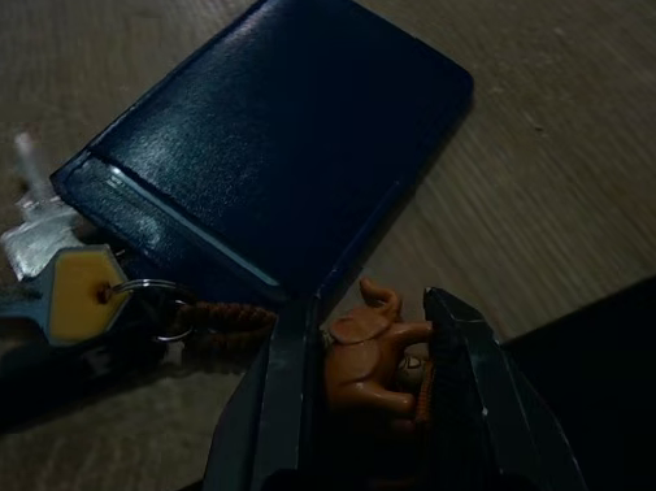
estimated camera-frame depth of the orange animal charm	9 cm
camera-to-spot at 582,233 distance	14 cm
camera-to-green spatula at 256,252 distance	green spatula not found
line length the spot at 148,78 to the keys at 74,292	8 cm
